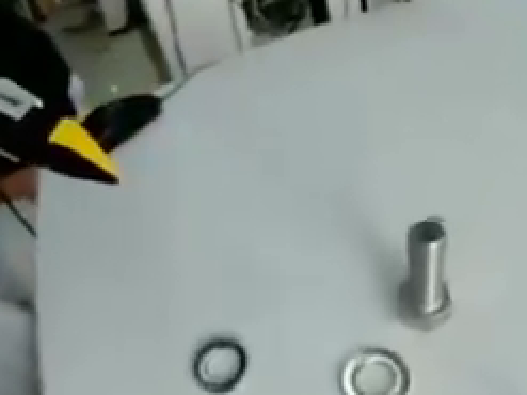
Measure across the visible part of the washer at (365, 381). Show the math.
Real size: about 3.7 cm
Endpoints: (340, 381), (410, 381)
Size in pixels = 410 - 340 = 70 px
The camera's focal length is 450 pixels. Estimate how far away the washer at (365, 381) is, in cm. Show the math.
Distance = focal length * real size / size in pixels = 450 * 3.7 / 70 = 23.8 cm
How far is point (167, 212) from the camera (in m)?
0.348
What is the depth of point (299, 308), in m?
0.269
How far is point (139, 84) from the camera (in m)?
2.191
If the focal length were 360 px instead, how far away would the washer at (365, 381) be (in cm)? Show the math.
Distance = focal length * real size / size in pixels = 360 * 3.7 / 70 = 19.0 cm
